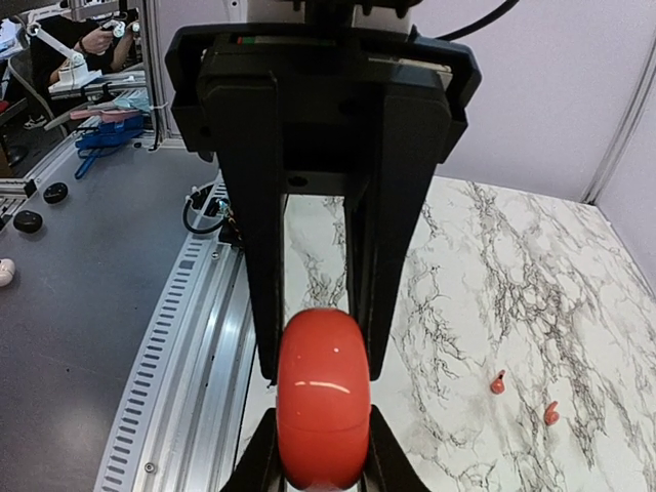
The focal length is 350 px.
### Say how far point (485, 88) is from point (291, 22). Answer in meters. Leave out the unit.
0.640

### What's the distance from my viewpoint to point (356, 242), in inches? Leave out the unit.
4.9

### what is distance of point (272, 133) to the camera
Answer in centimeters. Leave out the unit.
8.2

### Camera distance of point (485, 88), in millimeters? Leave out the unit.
584

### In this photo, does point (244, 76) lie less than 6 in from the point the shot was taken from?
Yes.

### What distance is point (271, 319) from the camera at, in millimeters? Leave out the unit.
87

